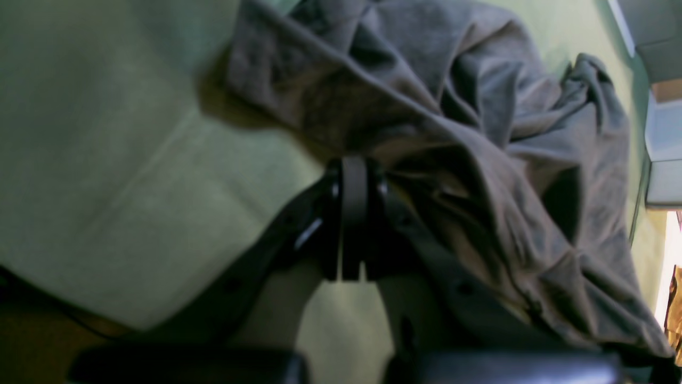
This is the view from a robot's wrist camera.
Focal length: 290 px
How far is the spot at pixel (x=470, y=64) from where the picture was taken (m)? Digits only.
0.210
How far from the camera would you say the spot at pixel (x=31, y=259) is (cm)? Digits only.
11.1
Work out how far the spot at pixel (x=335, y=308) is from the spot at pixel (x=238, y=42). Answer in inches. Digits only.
6.2
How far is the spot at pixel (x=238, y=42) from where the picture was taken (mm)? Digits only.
141
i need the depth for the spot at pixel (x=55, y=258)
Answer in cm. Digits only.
11.4
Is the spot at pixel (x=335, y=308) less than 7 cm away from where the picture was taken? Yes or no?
no
